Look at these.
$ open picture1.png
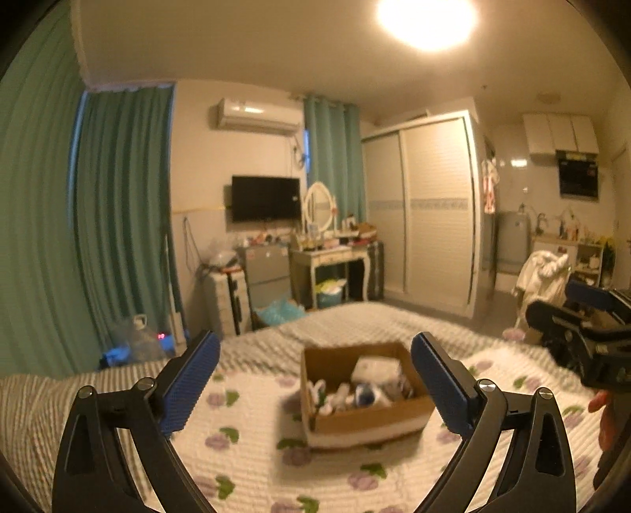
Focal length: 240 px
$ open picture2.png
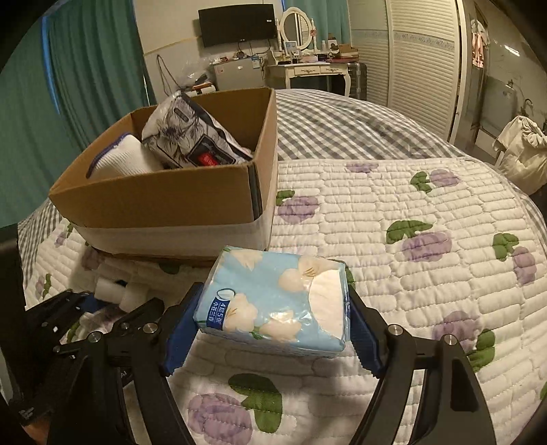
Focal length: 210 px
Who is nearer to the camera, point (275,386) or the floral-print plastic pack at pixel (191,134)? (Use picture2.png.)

point (275,386)

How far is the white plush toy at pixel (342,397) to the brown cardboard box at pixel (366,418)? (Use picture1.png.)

13 cm

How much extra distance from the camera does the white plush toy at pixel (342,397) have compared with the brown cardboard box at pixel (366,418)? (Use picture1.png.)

12 cm

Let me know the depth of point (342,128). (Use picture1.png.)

263 cm

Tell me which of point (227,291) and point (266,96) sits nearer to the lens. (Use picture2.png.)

point (227,291)

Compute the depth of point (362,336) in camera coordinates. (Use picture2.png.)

8 cm

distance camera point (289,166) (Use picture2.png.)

28 cm

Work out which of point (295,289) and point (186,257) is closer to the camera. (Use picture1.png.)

point (186,257)

